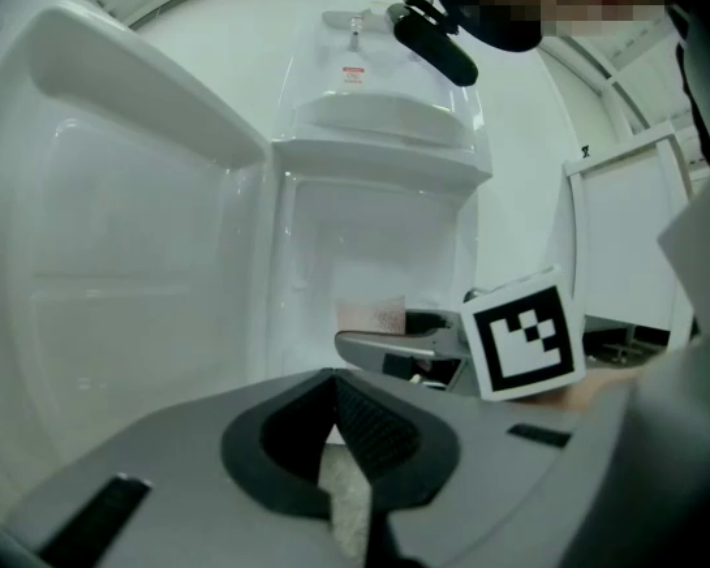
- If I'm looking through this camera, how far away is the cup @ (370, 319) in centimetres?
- 19.5 centimetres.
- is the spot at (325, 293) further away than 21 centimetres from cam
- Yes.
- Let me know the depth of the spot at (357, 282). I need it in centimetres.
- 40.6 centimetres.
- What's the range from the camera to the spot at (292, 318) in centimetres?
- 27.6 centimetres.
